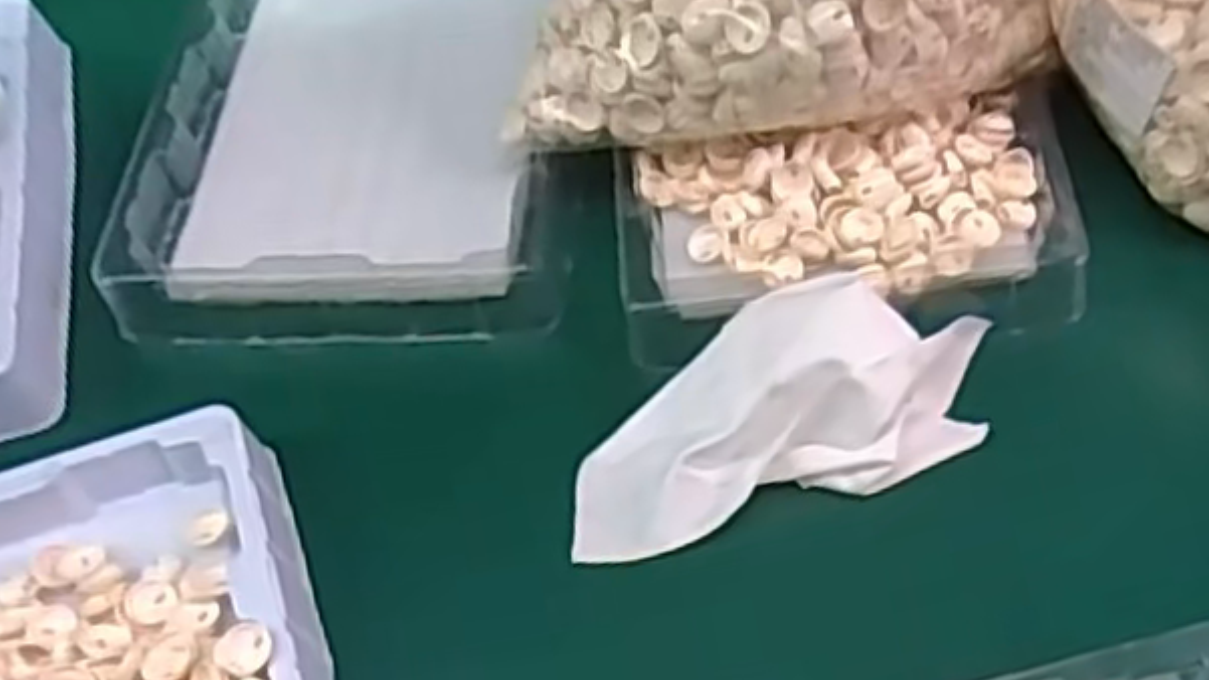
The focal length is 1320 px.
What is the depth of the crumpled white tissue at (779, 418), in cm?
45.2
